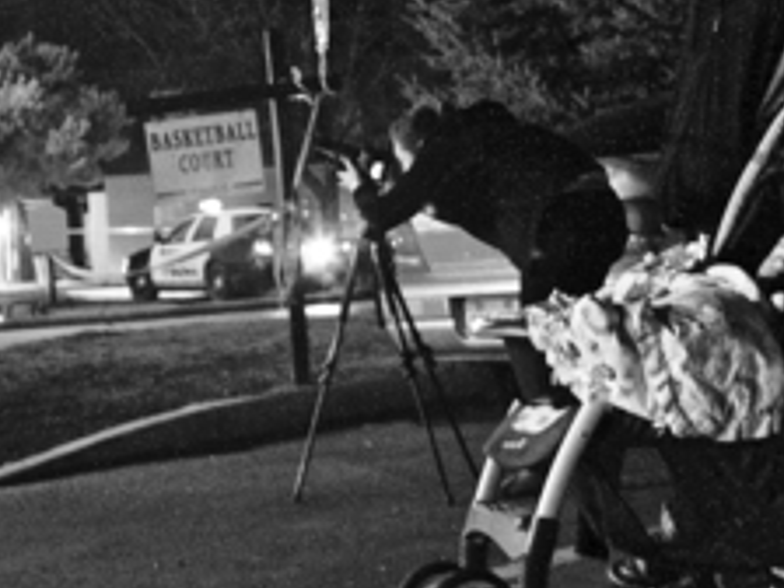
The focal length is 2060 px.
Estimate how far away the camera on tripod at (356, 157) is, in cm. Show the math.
Opposite edges: (312, 153), (400, 170)
Physical size ≈ 31.2 cm
Apparent size = sqrt((400 - 312)^2 + (170 - 153)^2) = 90 px
Distance from the camera = focal length * physical size / apparent size = 2060 * 31.2 / 90 = 714.1 cm
